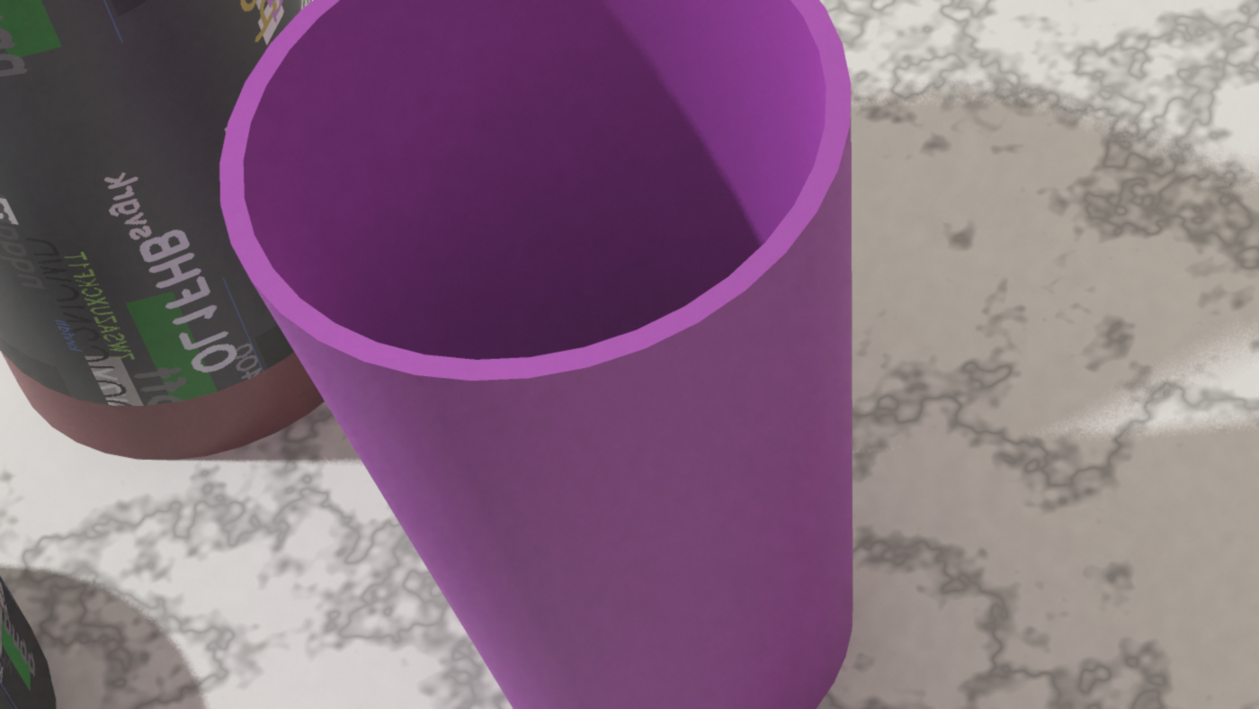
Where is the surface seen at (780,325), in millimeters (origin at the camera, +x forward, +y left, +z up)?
(355, -18, 3)

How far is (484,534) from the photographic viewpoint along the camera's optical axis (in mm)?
377

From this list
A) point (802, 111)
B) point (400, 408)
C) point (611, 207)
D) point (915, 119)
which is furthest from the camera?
point (915, 119)

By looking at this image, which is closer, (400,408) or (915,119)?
(400,408)

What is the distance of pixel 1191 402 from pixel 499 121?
12.3 centimetres

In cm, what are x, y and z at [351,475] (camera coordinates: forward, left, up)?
(47.9, 4.5, -1.9)

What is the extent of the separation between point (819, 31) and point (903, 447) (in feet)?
0.373

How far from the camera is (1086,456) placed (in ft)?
1.502

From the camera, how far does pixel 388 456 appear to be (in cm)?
37.0

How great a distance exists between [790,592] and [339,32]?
0.316ft

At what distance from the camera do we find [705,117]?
0.404 meters

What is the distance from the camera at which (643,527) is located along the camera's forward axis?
1.221 feet

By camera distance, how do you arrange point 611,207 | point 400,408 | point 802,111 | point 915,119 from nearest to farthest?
point 400,408, point 802,111, point 611,207, point 915,119

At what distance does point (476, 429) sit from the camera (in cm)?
35.2

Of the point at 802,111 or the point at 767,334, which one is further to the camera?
the point at 802,111

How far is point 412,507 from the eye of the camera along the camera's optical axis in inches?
15.06

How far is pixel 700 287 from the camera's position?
431 mm

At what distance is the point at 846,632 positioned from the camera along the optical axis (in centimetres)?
43.9

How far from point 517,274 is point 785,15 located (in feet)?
0.235

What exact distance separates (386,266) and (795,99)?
64mm

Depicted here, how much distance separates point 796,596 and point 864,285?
0.298 feet

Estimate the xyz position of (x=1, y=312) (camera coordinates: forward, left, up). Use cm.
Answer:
(46.8, 9.8, 0.7)
